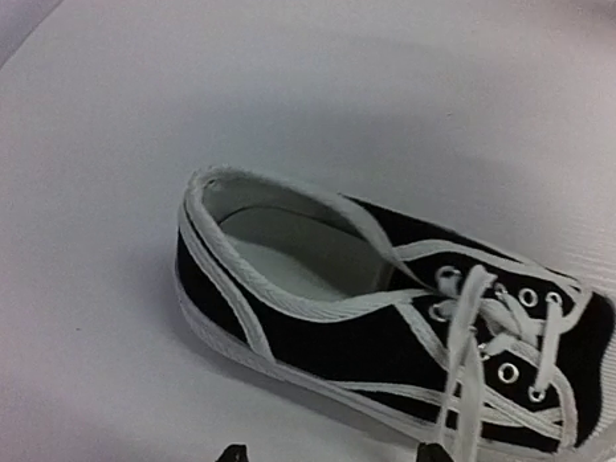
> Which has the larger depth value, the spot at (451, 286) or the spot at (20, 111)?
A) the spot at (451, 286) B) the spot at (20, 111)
B) the spot at (20, 111)
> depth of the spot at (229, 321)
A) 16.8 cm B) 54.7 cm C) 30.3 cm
A) 16.8 cm
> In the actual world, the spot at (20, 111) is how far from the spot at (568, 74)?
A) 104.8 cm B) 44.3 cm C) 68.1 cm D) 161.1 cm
B) 44.3 cm
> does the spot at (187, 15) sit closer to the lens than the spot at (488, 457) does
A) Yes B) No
B) No
